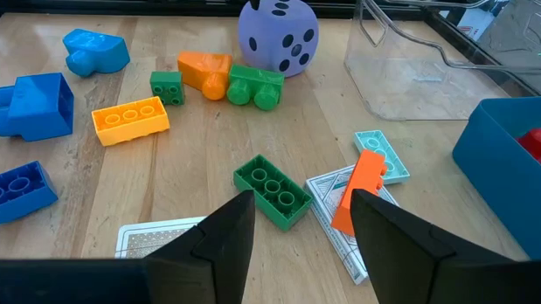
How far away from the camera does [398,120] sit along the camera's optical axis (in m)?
0.34

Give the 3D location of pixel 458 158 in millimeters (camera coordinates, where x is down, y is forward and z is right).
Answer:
(7, 301, 205)

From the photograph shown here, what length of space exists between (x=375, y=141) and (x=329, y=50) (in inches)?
8.33

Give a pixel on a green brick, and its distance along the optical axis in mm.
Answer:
(273, 193), 232 mm

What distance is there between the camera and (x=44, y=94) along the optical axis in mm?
266

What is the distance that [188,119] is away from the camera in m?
0.31

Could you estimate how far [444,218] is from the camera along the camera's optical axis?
10.09 inches

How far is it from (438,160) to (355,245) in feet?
0.54

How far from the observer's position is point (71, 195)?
0.24 m

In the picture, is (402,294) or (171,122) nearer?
(402,294)

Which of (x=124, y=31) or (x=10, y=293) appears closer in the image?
(x=10, y=293)

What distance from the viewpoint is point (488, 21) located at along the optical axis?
17.83 inches

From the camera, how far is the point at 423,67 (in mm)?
287

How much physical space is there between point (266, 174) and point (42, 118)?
0.687 ft

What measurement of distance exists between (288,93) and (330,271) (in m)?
0.22

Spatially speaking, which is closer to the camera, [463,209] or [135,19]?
[463,209]

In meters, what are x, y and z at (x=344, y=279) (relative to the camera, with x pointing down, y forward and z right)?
(0.097, 0.212, 0.056)

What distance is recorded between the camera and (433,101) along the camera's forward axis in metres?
0.33

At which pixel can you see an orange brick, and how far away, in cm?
(364, 169), 22.0 cm
